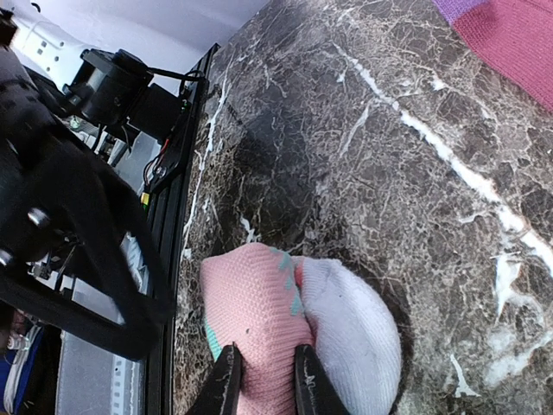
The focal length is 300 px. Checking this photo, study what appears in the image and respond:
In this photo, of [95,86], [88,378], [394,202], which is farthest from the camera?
[88,378]

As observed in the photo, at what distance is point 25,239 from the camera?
0.271ft

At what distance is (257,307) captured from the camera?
94mm

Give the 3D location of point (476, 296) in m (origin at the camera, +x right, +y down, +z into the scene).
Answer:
(0.070, 0.030, 0.080)

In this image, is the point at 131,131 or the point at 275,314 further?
the point at 131,131

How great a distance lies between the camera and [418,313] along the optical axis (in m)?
0.093

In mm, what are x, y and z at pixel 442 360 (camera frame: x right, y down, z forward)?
(59, 51, 79)

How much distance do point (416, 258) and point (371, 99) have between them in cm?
9.4

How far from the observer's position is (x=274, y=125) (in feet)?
0.700

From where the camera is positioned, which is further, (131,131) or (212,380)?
(131,131)

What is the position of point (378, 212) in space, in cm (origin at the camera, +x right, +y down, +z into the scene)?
(4.8, 0.2, 12.3)

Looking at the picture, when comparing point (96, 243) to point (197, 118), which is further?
point (197, 118)

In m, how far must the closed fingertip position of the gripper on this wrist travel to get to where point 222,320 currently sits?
0.021

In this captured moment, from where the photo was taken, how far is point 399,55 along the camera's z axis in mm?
148

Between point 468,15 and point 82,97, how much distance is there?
34.9cm

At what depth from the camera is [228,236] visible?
19.8cm

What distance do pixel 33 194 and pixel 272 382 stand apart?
10.1cm

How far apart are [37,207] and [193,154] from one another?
0.230 metres

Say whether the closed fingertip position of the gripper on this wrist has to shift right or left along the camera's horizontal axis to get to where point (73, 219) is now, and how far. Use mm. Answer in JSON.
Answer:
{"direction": "left", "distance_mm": 68}

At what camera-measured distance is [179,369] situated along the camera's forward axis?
7.01 inches

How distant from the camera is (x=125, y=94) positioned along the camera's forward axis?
302mm

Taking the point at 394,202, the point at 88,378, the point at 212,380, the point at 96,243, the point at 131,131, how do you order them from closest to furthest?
the point at 212,380 < the point at 96,243 < the point at 394,202 < the point at 88,378 < the point at 131,131

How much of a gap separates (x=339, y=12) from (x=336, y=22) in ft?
0.052

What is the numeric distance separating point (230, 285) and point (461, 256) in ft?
0.278

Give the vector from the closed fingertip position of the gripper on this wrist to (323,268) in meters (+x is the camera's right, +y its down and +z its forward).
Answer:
(0.023, -0.027, 0.028)

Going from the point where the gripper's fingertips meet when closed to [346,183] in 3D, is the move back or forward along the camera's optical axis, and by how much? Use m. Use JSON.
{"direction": "forward", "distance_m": 0.049}

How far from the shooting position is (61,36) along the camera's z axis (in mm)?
241
